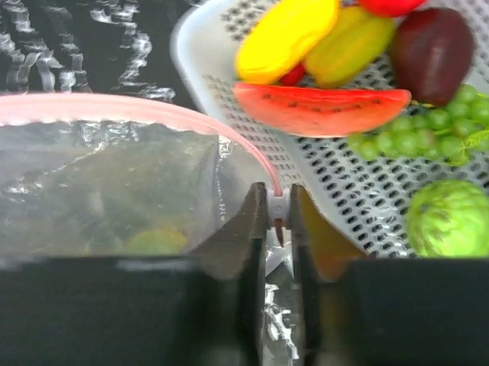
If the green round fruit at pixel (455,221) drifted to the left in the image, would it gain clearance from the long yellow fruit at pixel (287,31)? no
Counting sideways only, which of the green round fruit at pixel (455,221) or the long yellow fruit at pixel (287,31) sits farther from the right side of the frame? the long yellow fruit
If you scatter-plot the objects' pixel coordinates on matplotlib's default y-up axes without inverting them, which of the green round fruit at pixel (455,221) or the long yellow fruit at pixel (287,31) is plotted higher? the green round fruit
